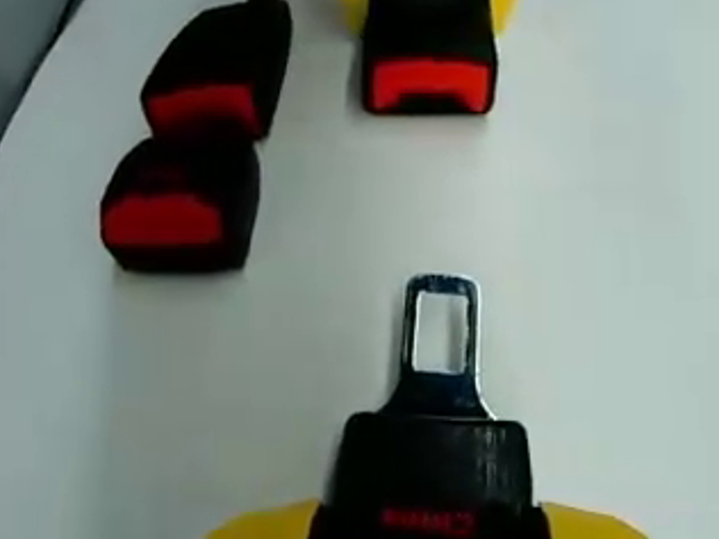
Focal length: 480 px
Q1. Which one is closer to the lens, point column 490, row 269 or point column 519, row 1, in this image?
A1. point column 490, row 269

Q2. Is point column 469, row 524 or is point column 73, row 296 the farther one from the camera?
A2. point column 73, row 296

Q3. Need depth of point column 92, row 278 from the camera. Use inches. Leave out the unit.
A3. 6.8

Q4. Please estimate how far point column 92, row 278 lies from point column 469, row 524. Use inches. Leave out the unit.
A4. 6.3

Q5. Measure how far point column 519, row 1 and point column 490, row 269 are from each other. Use inches. Leave out the unit.
A5. 6.5

